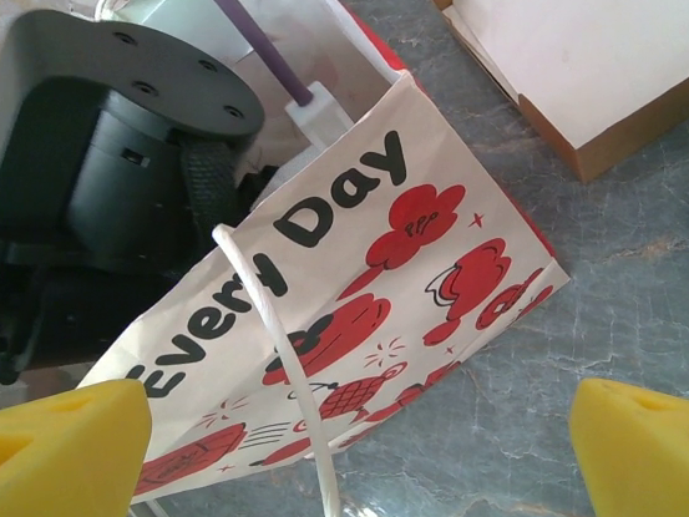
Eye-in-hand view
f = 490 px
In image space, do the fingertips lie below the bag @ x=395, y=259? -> yes
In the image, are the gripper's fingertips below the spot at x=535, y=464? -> no
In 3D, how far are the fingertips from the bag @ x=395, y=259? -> 3.4 in
